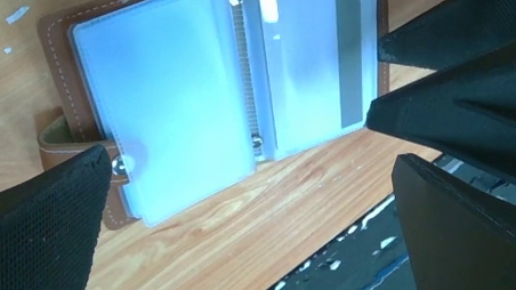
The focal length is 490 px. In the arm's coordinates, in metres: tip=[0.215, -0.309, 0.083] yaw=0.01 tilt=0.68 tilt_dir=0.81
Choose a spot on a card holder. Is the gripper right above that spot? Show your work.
Card holder: at (216, 70)
Going straight down, the gripper lands at: (178, 90)
Offset right in the picture ≈ 0.016 m
Offset up in the picture ≈ 0.007 m
Picture right, in the arm's axes = (cos(yaw), sin(yaw)) = (cos(0.01), sin(0.01)) = (1.000, 0.010)
Picture up, in the arm's axes = (-sin(yaw), cos(yaw)) = (-0.010, 1.000)
Move = offset right × picture right + offset up × picture up = 0.016 × (1.000, 0.010) + 0.007 × (-0.010, 1.000) = (0.016, 0.007) m
New position = tip + move = (0.215, -0.309) + (0.016, 0.007) = (0.231, -0.302) m
Distance to move = √(0.016² + 0.007²) = 0.017 m
Lined up (within 0.02 m)? 0.017 < 0.02, so yes
